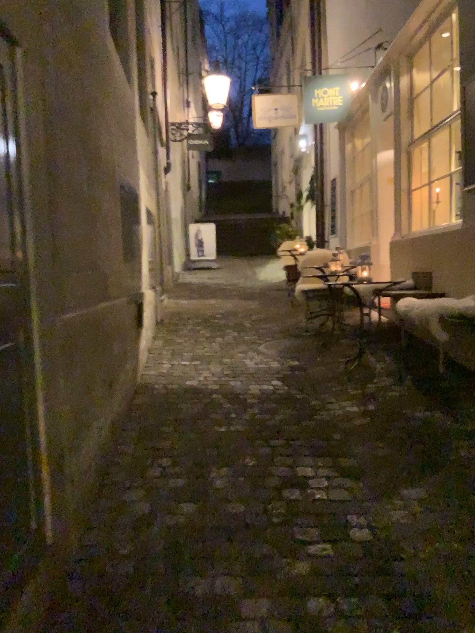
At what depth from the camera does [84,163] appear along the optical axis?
7.89 ft

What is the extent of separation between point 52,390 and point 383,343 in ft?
11.9

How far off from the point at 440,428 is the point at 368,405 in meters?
0.54

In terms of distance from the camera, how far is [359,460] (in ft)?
8.98

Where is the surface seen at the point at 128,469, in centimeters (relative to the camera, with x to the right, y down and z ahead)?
(-52, 78, 258)

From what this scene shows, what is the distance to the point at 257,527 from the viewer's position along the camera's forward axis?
2.13m

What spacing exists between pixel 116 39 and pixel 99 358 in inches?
90.2

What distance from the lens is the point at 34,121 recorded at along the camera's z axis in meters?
1.66

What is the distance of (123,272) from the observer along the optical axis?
11.3 ft

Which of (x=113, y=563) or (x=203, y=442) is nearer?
(x=113, y=563)

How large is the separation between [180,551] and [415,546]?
89 cm

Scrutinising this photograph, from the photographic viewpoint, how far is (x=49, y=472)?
178cm

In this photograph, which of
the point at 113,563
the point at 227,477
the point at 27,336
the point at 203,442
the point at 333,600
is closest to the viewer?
the point at 27,336

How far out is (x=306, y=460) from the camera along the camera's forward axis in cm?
273

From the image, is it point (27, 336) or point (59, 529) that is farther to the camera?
point (59, 529)

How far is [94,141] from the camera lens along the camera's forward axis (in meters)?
2.61

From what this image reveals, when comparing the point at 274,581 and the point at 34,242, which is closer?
the point at 34,242

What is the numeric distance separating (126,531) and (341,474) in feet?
3.51

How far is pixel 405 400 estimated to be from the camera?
138 inches

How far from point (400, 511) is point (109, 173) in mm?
2297

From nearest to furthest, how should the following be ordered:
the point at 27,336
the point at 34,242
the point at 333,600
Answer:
the point at 27,336 → the point at 34,242 → the point at 333,600

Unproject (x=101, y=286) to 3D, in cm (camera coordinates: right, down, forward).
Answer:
(-68, -12, 269)

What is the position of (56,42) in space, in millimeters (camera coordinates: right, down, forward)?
(-685, -1021, 2023)
